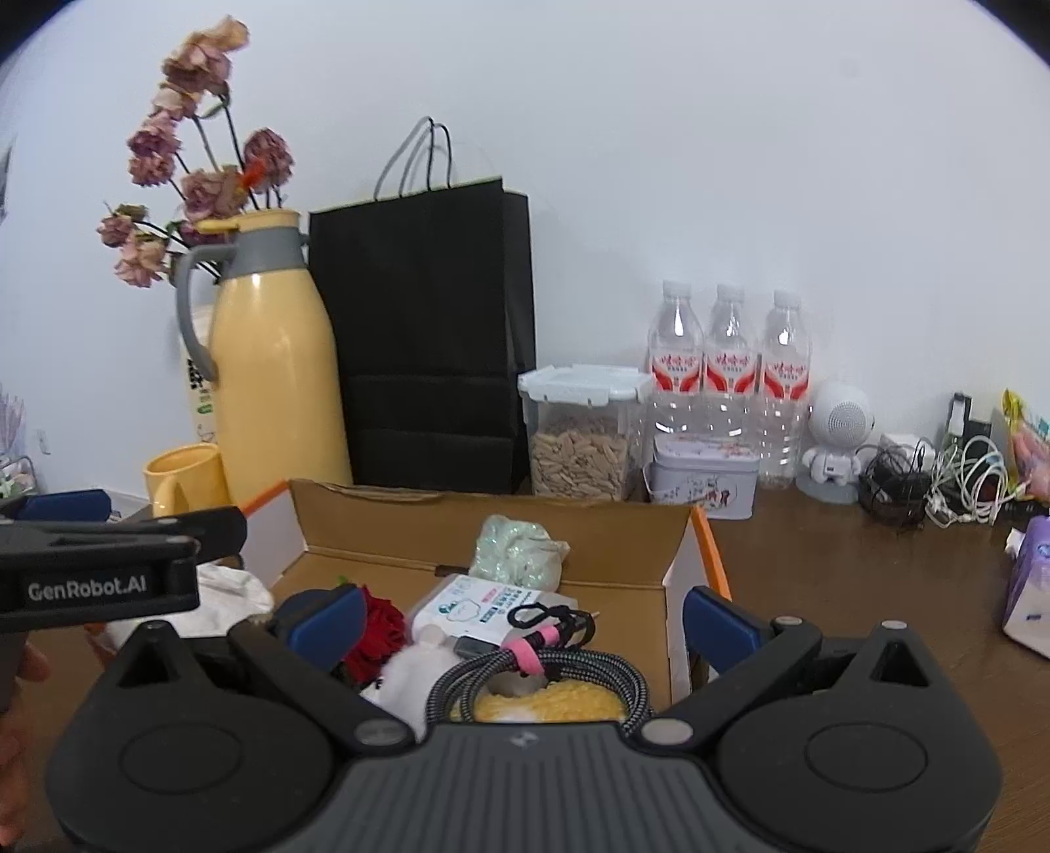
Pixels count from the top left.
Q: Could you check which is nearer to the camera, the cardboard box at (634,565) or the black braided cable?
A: That's the black braided cable.
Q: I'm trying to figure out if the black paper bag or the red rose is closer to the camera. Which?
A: The red rose, by the look of it.
